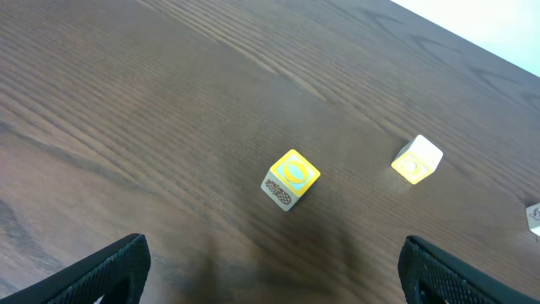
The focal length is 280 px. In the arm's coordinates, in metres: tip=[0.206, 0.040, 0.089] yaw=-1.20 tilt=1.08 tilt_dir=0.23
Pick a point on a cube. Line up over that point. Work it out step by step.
Cube: pixel (293, 174)
Going straight down, the gripper lands at: (227, 290)
Offset right in the image ≈ 0.035 m
Offset up in the image ≈ 0.073 m
Image right, in the arm's axes = (cos(yaw), sin(yaw)) = (cos(-1.20), sin(-1.20)) = (0.362, -0.932)
Image up, in the arm's axes = (-sin(yaw), cos(yaw)) = (0.932, 0.362)
Move = offset right * image right + offset up * image up = 0.035 * (0.362, -0.932) + 0.073 * (0.932, 0.362) = (0.081, -0.006) m
Goal = tip + move = (0.206, 0.040) + (0.081, -0.006) = (0.287, 0.034) m
Distance to move = sqrt(0.081^2 + (-0.006)^2) = 0.081 m
Lined up to begin with (within 0.02 m)? 0.081 >= 0.02, so no
